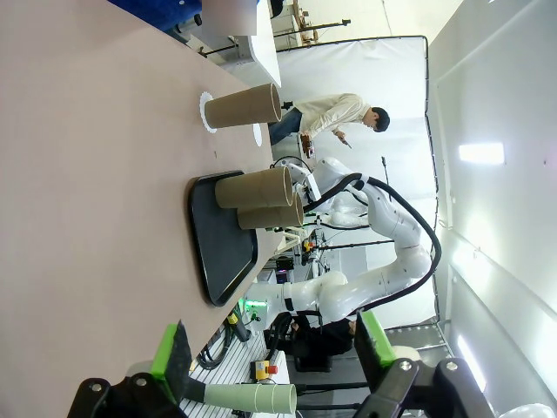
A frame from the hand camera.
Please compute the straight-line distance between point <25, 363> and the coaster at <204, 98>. About 0.61 meters
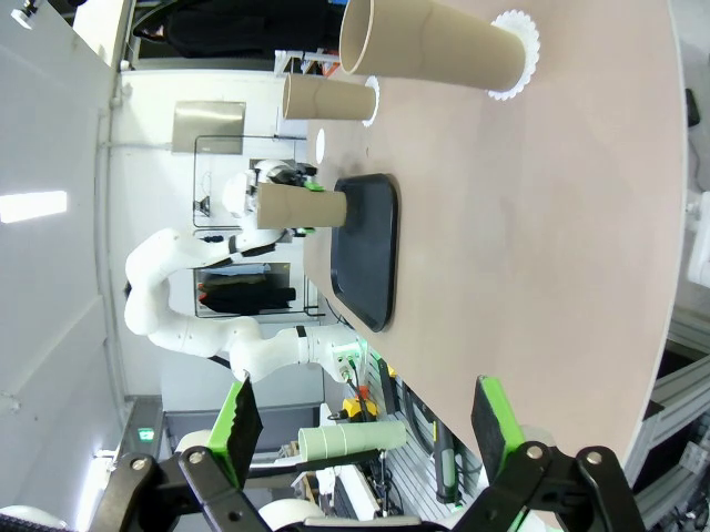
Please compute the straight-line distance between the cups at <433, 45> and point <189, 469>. About 0.32 meters
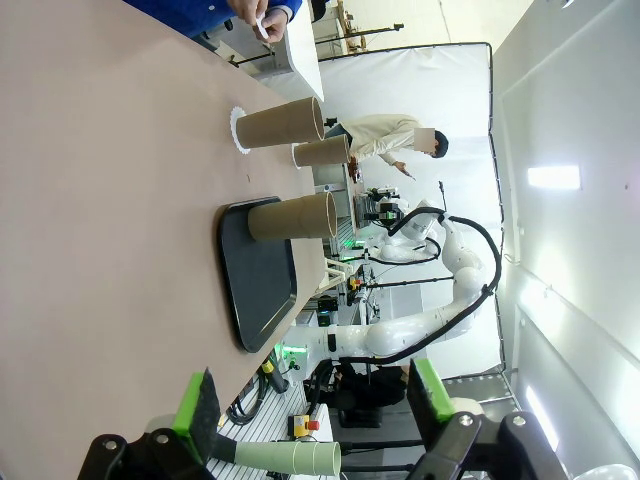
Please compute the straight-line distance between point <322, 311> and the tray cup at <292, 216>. About 2.14 meters
